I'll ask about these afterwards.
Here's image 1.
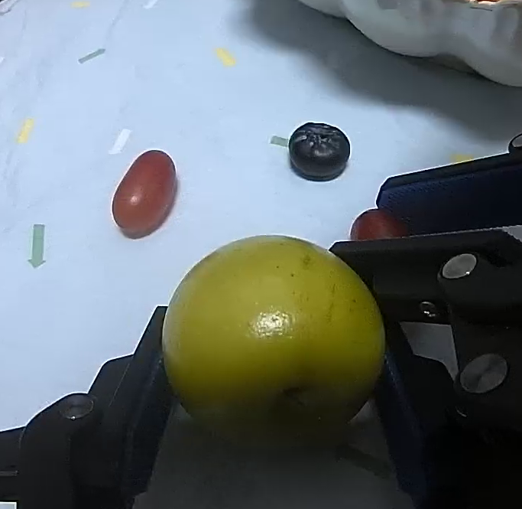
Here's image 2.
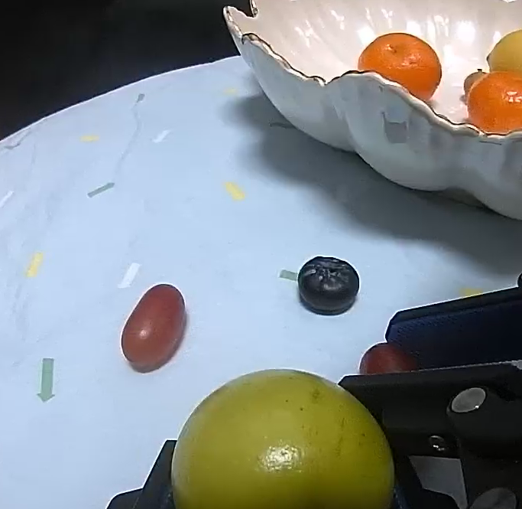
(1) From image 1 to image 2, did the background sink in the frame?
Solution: yes
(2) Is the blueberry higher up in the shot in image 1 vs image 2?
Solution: yes
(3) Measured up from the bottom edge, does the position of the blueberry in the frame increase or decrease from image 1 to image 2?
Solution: decrease
